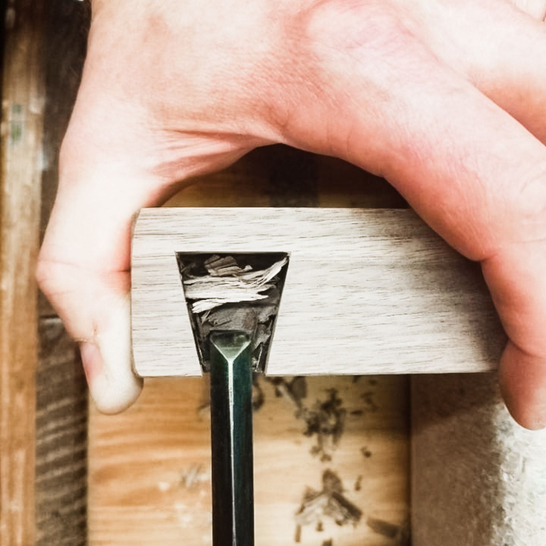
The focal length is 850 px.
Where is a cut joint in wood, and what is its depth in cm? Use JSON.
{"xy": [322, 295], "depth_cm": 18.7}
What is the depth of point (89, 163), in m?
0.199
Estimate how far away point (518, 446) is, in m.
0.203
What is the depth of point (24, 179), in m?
0.226
